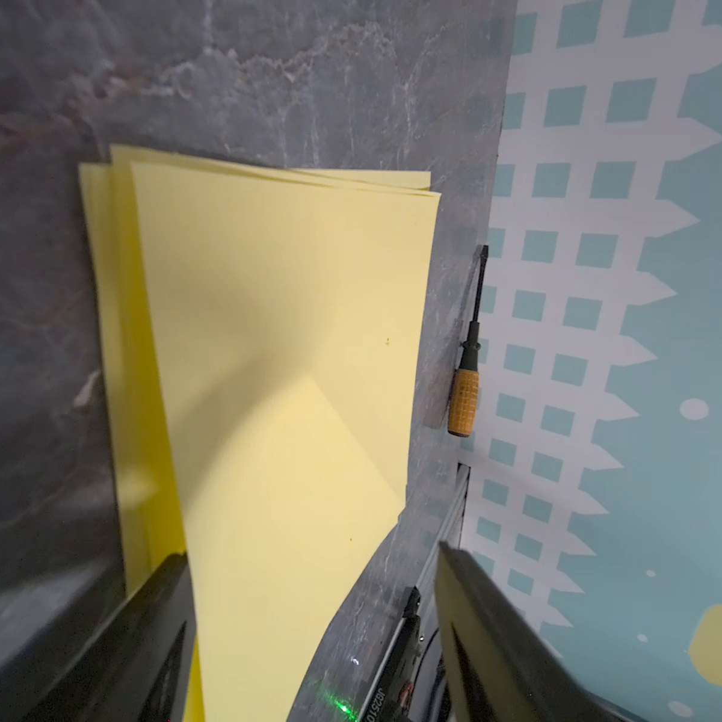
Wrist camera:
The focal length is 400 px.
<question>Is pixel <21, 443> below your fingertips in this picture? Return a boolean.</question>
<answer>False</answer>
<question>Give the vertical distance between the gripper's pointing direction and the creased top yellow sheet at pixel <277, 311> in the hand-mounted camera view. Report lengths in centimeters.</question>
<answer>Up by 4.3 centimetres</answer>
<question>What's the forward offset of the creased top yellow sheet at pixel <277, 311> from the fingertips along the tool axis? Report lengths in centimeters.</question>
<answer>5.1 centimetres</answer>
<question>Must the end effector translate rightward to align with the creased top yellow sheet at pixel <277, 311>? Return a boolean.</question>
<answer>False</answer>
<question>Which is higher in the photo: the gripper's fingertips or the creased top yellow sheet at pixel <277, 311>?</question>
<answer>The creased top yellow sheet at pixel <277, 311></answer>
